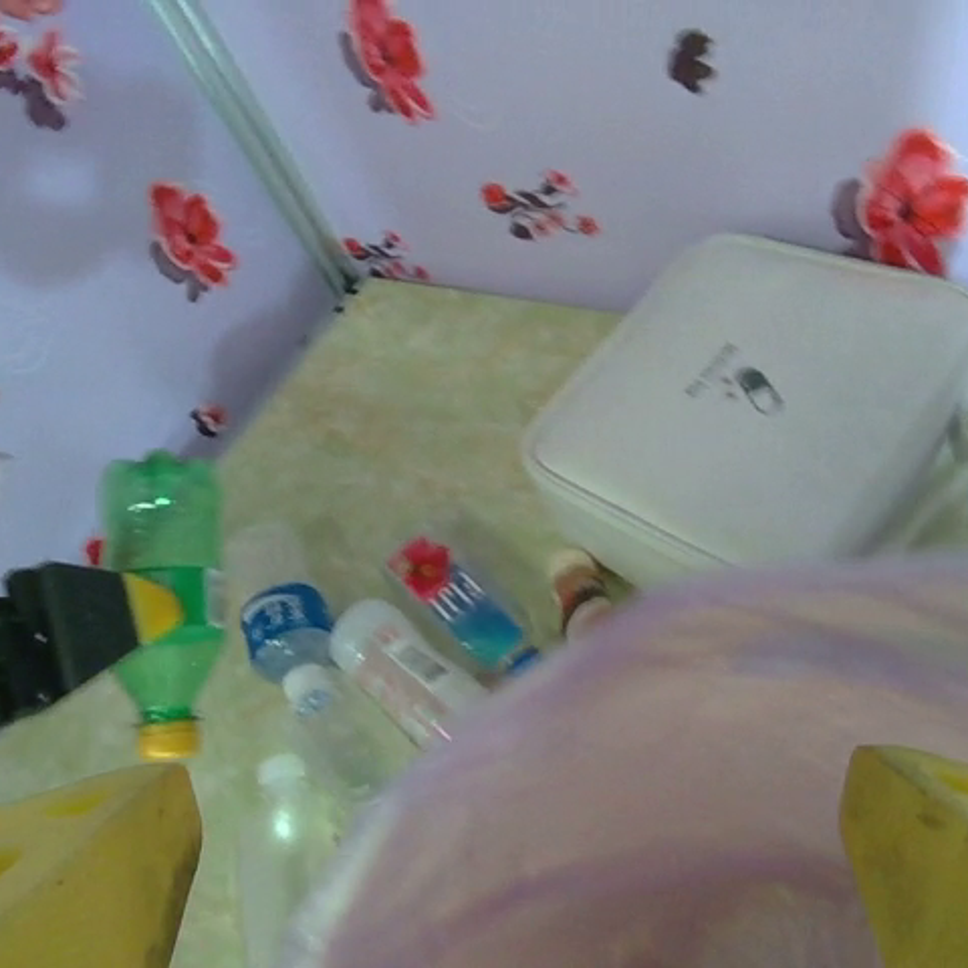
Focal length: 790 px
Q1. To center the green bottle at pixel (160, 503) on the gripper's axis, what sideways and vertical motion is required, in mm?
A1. 189 mm left; 116 mm down

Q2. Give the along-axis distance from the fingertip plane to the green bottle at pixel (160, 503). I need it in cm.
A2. 31.5 cm

